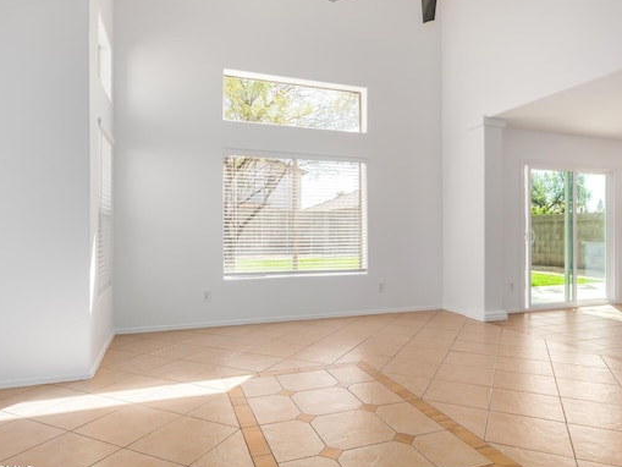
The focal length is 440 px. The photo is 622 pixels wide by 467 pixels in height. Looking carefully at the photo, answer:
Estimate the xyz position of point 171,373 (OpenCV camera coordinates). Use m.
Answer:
(-1.06, 1.08, 3.46)

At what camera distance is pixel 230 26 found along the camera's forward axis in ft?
16.6

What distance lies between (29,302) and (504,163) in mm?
5230

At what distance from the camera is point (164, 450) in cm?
222

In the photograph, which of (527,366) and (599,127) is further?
(599,127)

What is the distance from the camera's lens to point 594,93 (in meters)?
4.06

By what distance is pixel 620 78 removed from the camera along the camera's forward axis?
364 centimetres

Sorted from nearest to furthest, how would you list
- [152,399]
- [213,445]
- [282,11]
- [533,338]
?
1. [213,445]
2. [152,399]
3. [533,338]
4. [282,11]

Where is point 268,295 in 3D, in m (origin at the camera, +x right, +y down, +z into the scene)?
(-0.50, 0.73, 5.23)

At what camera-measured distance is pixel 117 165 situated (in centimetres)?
469

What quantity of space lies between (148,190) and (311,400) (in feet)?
9.91

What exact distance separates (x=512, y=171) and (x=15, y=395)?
5576mm

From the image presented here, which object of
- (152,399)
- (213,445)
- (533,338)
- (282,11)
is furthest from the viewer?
(282,11)

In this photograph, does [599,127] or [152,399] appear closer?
[152,399]

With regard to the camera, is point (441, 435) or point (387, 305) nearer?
point (441, 435)

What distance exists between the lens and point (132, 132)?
15.6 ft

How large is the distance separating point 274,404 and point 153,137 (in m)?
3.24

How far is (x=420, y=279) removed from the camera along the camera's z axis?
585cm

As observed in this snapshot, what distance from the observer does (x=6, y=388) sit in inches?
126

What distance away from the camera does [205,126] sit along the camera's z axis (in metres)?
4.98

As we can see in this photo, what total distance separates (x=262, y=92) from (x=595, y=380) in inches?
176

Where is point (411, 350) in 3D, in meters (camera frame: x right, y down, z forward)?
(0.92, 1.07, 3.97)

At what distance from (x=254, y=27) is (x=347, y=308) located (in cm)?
354
